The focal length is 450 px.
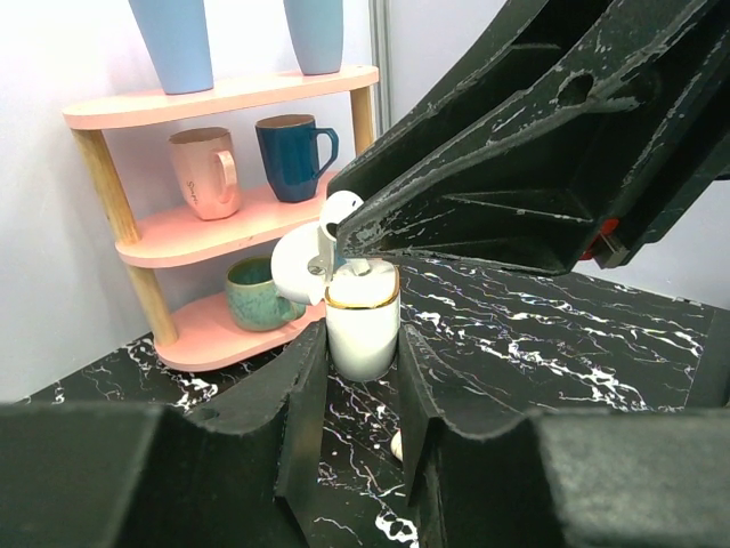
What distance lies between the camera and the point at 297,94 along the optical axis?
0.530 m

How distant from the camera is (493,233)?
152mm

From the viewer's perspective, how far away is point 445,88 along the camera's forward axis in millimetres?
139

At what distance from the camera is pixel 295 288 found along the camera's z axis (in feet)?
0.427

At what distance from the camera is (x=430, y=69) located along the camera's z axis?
88.1cm

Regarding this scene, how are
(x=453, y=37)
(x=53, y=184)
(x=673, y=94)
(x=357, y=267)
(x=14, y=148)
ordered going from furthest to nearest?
(x=453, y=37), (x=53, y=184), (x=14, y=148), (x=357, y=267), (x=673, y=94)

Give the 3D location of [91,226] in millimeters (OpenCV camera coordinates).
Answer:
(-386, -72, 619)

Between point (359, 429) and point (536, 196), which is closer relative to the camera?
point (536, 196)

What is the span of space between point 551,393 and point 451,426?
0.554 metres

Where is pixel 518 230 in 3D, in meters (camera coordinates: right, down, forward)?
(0.052, -0.016, 0.151)

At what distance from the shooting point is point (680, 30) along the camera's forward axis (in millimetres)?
91

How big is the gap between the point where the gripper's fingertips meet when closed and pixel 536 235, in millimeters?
69

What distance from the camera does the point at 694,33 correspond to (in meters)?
0.097

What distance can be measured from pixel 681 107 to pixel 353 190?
0.311ft

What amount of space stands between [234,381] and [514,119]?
0.580m

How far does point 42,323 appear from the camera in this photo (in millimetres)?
608

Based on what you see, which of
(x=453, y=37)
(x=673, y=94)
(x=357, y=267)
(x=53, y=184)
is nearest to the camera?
(x=673, y=94)

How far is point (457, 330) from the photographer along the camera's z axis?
0.679 metres

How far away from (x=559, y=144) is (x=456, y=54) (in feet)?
2.656

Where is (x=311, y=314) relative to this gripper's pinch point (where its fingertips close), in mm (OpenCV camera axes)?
(-83, 37, 545)

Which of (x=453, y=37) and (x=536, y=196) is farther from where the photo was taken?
(x=453, y=37)

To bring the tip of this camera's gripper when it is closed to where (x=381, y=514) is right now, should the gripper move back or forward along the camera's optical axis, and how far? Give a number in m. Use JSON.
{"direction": "forward", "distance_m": 0.289}

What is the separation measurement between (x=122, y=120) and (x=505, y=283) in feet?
2.027

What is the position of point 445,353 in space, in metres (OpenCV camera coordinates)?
(0.113, 0.107, 0.637)

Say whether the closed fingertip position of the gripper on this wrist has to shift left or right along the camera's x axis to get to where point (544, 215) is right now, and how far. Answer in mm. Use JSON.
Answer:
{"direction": "right", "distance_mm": 57}

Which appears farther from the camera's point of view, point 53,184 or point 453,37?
point 453,37

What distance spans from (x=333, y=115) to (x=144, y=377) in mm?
598
